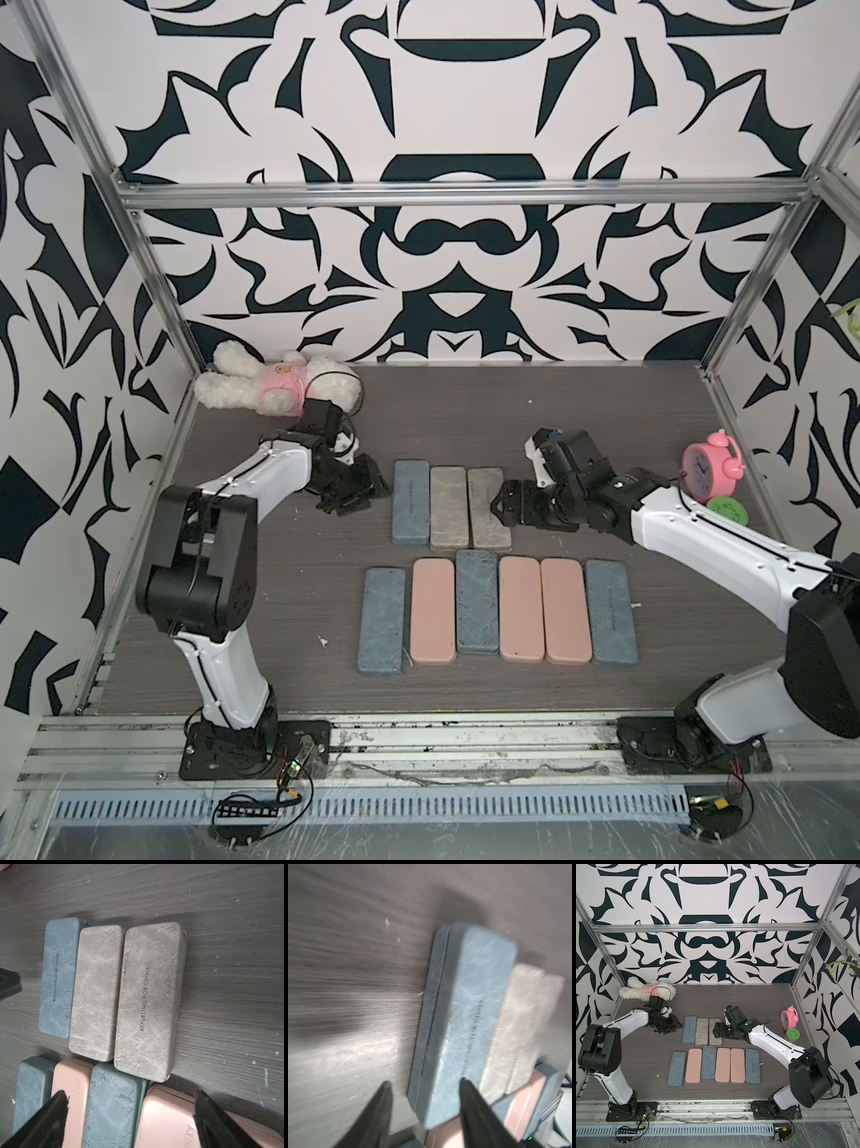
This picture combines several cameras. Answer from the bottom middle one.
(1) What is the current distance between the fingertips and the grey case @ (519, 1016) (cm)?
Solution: 12.9 cm
